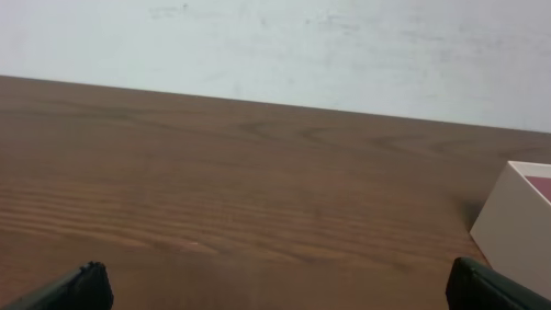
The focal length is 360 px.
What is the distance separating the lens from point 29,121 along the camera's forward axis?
485mm

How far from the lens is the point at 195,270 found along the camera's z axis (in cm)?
30.5

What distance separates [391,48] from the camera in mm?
570

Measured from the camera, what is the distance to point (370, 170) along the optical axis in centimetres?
47.4

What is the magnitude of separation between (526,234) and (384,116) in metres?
0.360

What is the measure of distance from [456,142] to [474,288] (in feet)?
1.796

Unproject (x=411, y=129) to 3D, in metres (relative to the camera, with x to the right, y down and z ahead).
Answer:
(0.225, -0.042, 0.594)

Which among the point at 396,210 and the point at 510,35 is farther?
the point at 510,35

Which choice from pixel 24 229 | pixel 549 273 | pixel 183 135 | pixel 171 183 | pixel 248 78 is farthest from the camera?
pixel 248 78

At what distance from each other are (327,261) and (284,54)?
358mm

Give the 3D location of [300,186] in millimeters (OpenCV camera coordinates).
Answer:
(29, 38, 425)

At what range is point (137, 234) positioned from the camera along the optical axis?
1.085ft

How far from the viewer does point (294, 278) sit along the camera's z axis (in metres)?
0.310

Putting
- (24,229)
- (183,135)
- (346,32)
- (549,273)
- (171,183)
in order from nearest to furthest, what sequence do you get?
1. (549,273)
2. (24,229)
3. (171,183)
4. (183,135)
5. (346,32)

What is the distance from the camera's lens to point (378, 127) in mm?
589

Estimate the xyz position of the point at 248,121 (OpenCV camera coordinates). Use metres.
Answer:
(-0.042, -0.053, 0.558)

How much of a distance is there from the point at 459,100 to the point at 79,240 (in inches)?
23.76

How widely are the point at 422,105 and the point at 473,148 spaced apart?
0.113 metres

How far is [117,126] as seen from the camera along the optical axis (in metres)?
0.500

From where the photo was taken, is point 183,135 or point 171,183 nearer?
point 171,183

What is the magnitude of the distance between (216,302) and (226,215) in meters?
0.104

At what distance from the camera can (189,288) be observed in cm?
28.8

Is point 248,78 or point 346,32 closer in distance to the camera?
point 346,32
